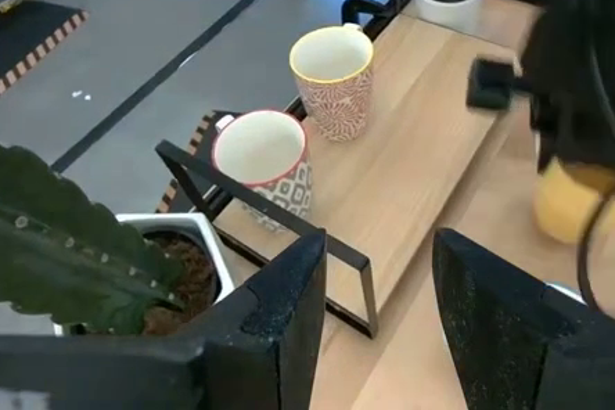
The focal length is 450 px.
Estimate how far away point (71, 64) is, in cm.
222.4
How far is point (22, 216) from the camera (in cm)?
20.3
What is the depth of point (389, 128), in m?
0.54
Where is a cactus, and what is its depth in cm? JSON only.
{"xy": [2, 233], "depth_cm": 19.9}
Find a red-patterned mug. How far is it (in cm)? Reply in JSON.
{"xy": [330, 56], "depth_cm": 48.3}
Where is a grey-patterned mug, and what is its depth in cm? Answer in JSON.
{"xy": [259, 147], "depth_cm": 41.8}
